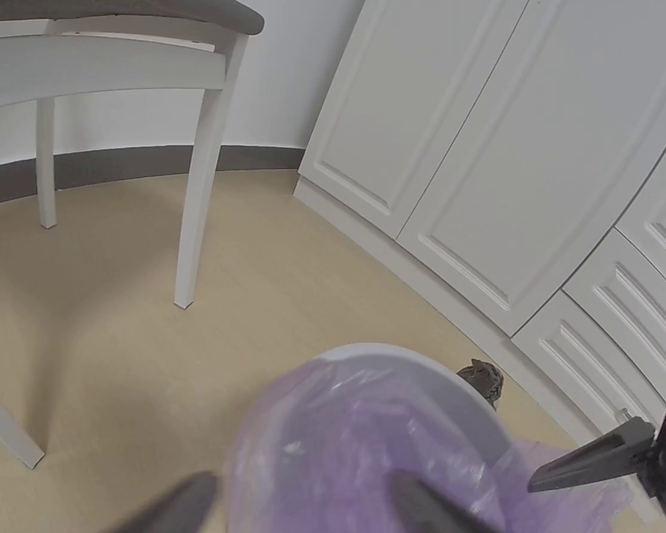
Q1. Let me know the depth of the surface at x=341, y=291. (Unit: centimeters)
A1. It's roughly 72.7 centimeters from the lens.

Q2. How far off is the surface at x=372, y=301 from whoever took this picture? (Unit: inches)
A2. Somewhere near 29.4 inches.

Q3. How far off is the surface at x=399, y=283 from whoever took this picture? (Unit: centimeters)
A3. 87.6 centimeters.

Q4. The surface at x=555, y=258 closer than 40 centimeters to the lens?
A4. no

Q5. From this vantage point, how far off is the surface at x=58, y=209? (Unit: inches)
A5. Close to 21.4 inches.

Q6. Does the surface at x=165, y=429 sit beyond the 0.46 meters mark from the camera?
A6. no

